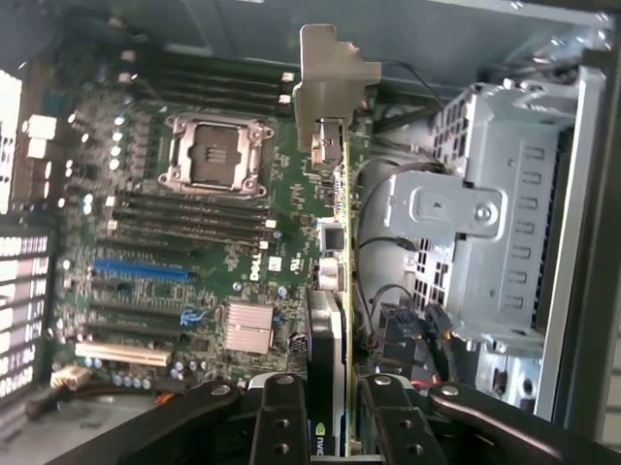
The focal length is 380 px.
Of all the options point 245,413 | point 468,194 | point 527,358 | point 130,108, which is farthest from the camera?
point 130,108

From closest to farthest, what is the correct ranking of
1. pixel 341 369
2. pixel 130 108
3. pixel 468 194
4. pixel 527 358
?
pixel 341 369 < pixel 527 358 < pixel 468 194 < pixel 130 108

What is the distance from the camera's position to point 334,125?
0.14 m

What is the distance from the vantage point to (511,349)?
0.24m

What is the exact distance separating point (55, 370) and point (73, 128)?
0.767 feet

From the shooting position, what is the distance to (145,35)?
1.107 feet

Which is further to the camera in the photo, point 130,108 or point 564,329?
point 130,108

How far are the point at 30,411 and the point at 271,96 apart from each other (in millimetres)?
336

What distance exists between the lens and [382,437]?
0.255 feet

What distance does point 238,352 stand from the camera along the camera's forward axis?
0.37 m

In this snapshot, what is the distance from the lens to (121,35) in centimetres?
33.5

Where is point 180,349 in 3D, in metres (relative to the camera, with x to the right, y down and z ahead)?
(-0.124, 0.109, 0.367)

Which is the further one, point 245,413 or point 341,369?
point 341,369

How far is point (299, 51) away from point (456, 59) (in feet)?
0.43

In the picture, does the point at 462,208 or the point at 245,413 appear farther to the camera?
the point at 462,208

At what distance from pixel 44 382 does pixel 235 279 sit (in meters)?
0.21

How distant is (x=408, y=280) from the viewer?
382 mm

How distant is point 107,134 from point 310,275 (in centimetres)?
23.6

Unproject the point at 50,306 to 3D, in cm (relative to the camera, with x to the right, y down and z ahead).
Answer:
(-25.0, 6.8, 36.5)

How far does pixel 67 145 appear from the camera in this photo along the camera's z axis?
356 mm

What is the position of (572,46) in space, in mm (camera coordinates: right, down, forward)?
(173, -125, 249)

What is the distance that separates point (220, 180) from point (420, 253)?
0.668 ft

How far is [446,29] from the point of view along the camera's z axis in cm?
26.7
